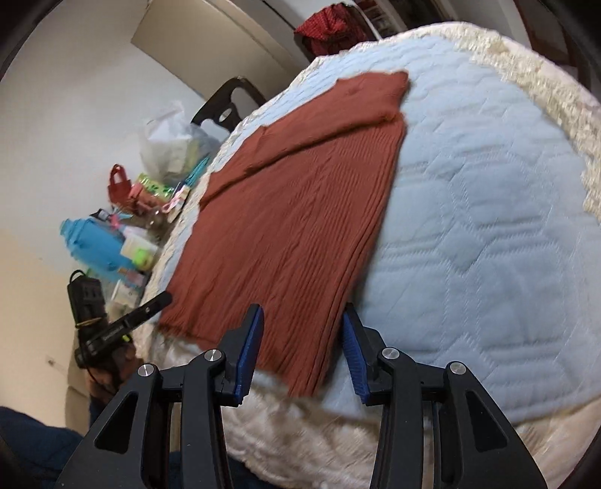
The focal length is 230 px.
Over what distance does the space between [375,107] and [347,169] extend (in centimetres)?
8.4

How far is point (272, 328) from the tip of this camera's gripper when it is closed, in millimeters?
22

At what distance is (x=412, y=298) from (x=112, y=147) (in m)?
1.24

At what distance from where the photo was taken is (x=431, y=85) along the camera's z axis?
0.542 ft

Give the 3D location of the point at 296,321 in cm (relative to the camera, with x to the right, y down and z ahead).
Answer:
(-0.1, 3.9, 12.8)

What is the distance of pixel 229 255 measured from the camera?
221 mm

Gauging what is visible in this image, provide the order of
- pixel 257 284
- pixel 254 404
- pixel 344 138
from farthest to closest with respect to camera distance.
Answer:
pixel 344 138, pixel 257 284, pixel 254 404

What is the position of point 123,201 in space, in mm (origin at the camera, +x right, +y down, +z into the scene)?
(-731, -214, 744)

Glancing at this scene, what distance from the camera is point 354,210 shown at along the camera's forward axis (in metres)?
0.14

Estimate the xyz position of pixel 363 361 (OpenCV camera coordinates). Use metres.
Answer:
(0.024, 0.039, 0.075)

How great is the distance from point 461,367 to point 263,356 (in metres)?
0.11

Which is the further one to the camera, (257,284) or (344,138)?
(344,138)

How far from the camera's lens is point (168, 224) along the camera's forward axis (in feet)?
2.11

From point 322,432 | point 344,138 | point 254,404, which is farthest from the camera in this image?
point 344,138

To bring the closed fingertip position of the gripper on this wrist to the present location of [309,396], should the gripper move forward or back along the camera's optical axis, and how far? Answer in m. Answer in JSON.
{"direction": "back", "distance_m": 0.029}

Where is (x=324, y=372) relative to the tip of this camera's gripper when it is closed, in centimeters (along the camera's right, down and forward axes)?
(1.2, 2.3, -2.5)

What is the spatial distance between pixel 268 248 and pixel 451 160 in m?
0.15

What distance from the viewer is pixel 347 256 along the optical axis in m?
0.13

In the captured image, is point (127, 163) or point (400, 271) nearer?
point (400, 271)

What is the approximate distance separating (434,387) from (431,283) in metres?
0.05

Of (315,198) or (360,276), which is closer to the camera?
(360,276)

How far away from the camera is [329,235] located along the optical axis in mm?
145

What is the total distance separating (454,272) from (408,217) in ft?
0.15

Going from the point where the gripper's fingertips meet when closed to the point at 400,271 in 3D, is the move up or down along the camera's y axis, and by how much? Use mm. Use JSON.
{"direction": "up", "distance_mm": 27}

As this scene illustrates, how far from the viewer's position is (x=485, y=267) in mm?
82

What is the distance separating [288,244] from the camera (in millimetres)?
166

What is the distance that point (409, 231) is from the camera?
0.393 ft
